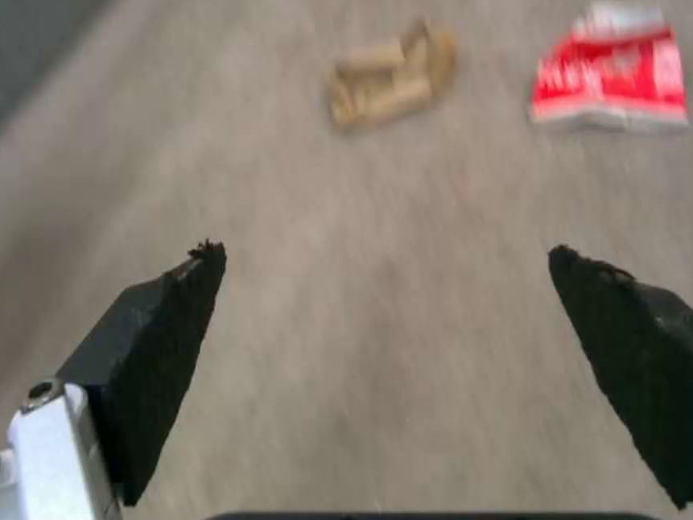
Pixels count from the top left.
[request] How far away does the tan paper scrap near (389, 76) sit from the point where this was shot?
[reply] Somewhere near 50.5 cm.
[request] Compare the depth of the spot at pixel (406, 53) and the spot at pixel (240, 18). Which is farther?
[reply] The spot at pixel (240, 18), I'd say.
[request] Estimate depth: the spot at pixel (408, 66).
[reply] Its depth is about 49.9 cm.
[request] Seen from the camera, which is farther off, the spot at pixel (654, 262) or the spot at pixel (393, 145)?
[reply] The spot at pixel (393, 145) is farther.
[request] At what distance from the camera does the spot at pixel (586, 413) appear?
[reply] About 34.7 cm from the camera.
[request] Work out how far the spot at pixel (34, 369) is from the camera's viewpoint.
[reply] Approximately 49.0 cm.
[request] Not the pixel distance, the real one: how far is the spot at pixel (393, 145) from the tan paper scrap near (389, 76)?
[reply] The distance is about 6.6 cm.
